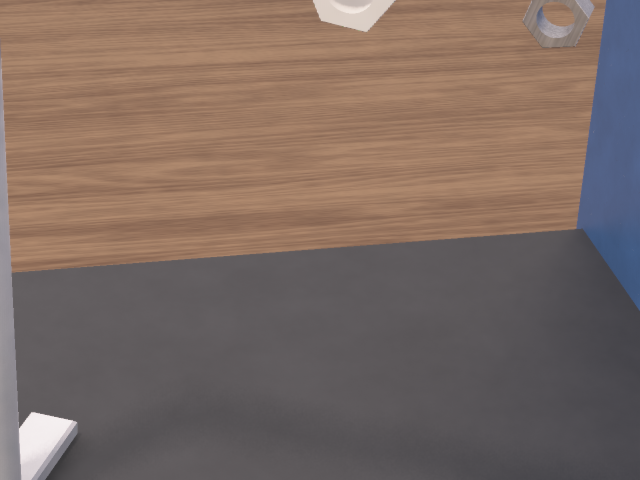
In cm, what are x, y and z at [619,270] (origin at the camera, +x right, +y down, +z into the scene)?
(21.2, 2.2, 128.7)

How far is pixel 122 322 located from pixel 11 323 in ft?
0.803

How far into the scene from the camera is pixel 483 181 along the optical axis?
10.684 feet

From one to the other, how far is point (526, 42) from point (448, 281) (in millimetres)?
2580

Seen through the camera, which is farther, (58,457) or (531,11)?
(58,457)

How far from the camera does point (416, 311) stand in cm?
124.3

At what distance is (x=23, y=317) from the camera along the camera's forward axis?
121.5 centimetres

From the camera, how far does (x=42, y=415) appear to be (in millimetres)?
1100

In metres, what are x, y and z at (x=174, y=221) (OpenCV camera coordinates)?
(-0.246, -0.031, 3.083)

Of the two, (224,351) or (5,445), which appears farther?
(224,351)

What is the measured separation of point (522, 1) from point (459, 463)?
2.989 meters

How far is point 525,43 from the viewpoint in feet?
12.446

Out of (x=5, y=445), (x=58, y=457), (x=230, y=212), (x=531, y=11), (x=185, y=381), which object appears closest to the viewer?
(x=531, y=11)

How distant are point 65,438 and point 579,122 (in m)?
2.507

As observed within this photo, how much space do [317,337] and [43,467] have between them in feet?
0.753

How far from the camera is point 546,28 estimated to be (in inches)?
31.43

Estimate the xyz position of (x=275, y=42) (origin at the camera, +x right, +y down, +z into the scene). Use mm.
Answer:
(-91, -406, 3742)

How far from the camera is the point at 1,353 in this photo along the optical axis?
3.194ft

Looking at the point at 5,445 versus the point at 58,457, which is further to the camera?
the point at 58,457

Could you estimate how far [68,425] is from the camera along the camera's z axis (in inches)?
43.00

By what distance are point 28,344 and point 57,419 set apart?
0.340ft

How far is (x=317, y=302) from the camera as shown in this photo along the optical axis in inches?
49.10

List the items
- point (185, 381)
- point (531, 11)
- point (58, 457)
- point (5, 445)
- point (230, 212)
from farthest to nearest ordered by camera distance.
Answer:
point (230, 212) → point (185, 381) → point (58, 457) → point (5, 445) → point (531, 11)
